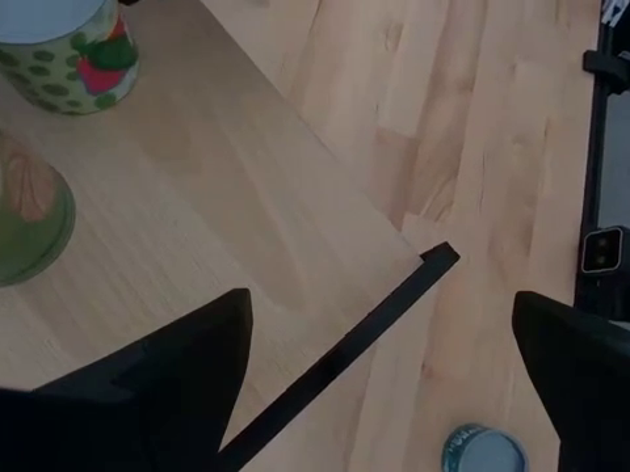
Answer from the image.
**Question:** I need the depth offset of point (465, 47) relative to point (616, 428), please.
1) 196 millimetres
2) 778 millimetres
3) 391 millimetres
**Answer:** 3

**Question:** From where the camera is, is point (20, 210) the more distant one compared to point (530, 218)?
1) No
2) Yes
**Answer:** 1

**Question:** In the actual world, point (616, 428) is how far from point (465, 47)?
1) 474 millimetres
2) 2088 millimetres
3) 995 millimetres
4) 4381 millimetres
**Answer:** 1

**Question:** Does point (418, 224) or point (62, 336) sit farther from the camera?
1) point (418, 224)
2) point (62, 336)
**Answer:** 1

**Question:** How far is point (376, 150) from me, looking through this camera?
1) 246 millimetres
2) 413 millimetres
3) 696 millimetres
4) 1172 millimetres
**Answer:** 2

